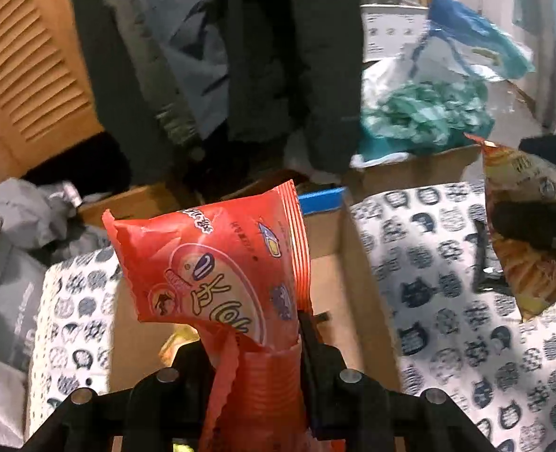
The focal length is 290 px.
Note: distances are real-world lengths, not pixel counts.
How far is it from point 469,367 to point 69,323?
0.55m

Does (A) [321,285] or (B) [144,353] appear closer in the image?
(B) [144,353]

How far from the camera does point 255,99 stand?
1.767 ft

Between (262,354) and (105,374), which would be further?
(105,374)

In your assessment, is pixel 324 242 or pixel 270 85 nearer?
pixel 324 242

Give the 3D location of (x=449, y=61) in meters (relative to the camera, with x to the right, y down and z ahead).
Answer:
(0.334, -0.321, 0.420)

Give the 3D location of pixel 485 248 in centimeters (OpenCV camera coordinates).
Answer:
(26.6, 2.3, 29.9)

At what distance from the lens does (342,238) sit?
12.30 inches

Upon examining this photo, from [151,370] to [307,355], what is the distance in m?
0.23

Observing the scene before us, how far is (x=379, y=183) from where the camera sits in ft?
1.83

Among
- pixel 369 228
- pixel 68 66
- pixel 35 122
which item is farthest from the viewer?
pixel 35 122

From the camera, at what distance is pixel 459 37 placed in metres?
0.37

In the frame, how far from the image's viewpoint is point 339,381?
0.249 feet

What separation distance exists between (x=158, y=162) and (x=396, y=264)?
486 millimetres

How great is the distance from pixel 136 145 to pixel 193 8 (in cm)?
29.5

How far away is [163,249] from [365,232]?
0.32 m

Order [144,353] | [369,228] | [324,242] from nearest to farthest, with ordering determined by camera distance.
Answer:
[144,353], [324,242], [369,228]

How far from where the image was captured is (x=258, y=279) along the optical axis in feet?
0.26

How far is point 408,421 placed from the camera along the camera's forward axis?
0.06 metres

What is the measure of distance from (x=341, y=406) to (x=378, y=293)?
145mm

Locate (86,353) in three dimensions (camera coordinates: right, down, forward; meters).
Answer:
(-0.272, 0.178, 0.316)

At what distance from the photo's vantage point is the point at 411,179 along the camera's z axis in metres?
0.56

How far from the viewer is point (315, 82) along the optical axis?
41.0cm
